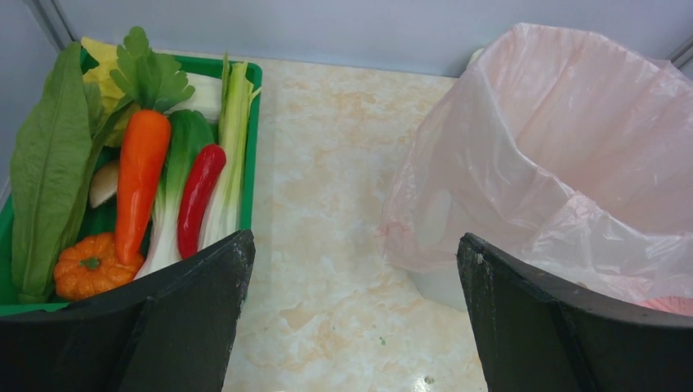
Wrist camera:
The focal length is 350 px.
Please tell me how long the orange carrot at (148,131) is. Reply in plain English. It's 16.4 cm long.
Determine whether the green vegetable tray at (100,216) or the small orange pumpkin at (90,271) is closer to the camera. Reply in plain English. It's the small orange pumpkin.
i need the depth for the orange carrot at (148,131)
Reply in plain English. Looks like 38.7 cm.
How far would I have to move to get from the orange carrot at (148,131) to the green vegetable tray at (100,216) in a straight line? Reply in plain English. 12.0 cm
